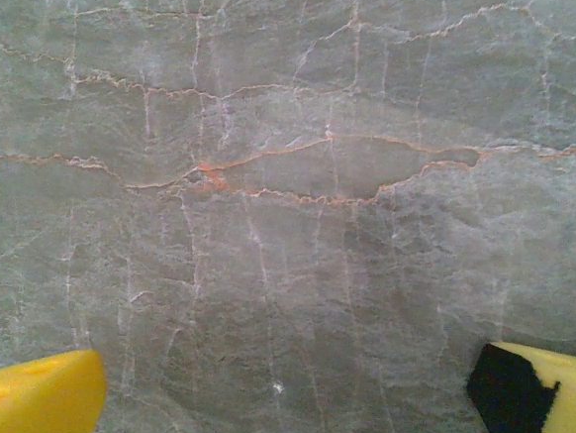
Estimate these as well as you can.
The camera sees point (482, 268) at a depth of 0.092m.
The camera sees point (575, 163) at a depth of 0.088m.
The camera sees point (483, 299) at a depth of 0.092m.
The camera sees point (505, 307) at a depth of 0.091m.
The camera sees point (198, 318) at a depth of 0.109m.
